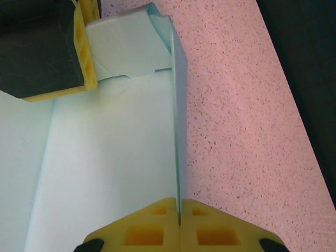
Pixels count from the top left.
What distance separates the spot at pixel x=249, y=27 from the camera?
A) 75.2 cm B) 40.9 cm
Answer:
B
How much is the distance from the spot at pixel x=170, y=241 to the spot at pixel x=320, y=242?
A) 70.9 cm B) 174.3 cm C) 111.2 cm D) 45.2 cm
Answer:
D
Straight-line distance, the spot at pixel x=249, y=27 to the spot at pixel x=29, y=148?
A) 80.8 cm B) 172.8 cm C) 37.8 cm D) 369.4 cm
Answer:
C
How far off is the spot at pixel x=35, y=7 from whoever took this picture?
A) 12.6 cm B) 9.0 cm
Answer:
B
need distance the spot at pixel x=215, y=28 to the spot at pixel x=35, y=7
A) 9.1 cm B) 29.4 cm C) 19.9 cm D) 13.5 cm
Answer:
B
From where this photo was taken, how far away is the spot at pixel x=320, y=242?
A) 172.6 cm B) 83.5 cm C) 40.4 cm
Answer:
C
